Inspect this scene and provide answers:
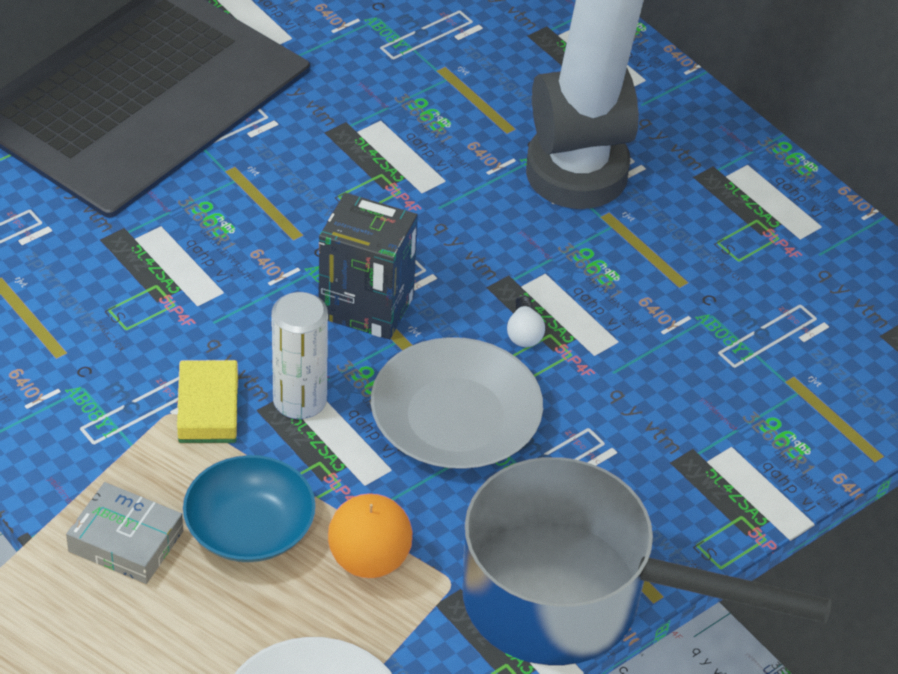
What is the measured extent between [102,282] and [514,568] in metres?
0.553

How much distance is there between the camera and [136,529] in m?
2.137

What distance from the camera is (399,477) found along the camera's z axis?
7.320 feet

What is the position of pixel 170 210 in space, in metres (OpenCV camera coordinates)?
(-0.298, -0.135, 2.464)

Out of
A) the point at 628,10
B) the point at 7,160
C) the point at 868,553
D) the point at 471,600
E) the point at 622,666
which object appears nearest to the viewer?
the point at 471,600

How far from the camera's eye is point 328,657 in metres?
2.066

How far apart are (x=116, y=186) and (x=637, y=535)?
0.721 metres

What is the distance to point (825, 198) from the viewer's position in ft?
8.278

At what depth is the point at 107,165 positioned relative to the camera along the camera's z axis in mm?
2490

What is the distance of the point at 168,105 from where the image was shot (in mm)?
2558

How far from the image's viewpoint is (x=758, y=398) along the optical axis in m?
2.322

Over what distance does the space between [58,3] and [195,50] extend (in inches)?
6.38

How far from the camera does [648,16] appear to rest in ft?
8.871

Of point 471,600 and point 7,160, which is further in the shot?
point 7,160

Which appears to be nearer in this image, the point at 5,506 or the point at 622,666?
the point at 5,506

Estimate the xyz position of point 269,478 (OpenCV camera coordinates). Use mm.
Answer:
(-173, 136, 2202)

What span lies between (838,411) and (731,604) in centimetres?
88.7
